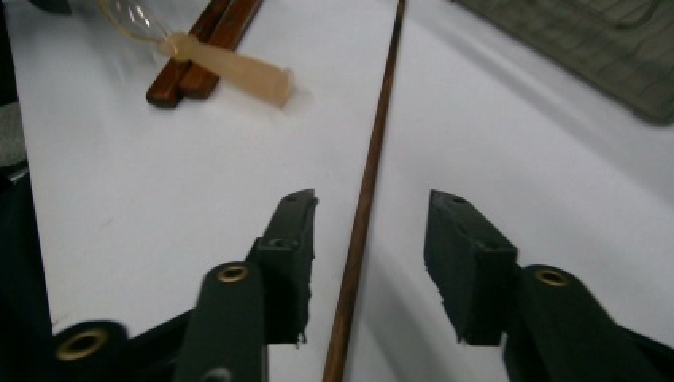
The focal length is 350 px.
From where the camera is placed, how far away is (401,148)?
0.165 m

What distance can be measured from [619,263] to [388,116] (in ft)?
0.369

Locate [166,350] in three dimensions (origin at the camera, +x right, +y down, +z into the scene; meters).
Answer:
(-0.031, 0.029, 0.062)

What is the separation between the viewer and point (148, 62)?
22.5 centimetres

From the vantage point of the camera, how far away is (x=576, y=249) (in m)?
0.130

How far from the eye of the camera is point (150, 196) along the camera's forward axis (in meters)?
0.169

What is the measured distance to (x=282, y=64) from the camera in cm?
20.8

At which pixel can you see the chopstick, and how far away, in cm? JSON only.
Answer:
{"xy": [366, 183], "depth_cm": 15.4}

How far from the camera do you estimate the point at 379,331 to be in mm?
124

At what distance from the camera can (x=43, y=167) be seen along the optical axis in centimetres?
18.8

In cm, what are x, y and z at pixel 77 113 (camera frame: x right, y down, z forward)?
(-15.7, -4.7, 20.8)

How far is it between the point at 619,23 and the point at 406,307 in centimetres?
14.9

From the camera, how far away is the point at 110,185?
6.93 inches

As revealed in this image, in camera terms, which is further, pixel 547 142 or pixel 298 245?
pixel 547 142

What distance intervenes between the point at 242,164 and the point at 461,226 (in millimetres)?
123

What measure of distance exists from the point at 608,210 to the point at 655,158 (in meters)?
0.036

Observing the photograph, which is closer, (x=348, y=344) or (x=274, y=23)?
(x=348, y=344)

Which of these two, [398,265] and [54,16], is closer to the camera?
[398,265]
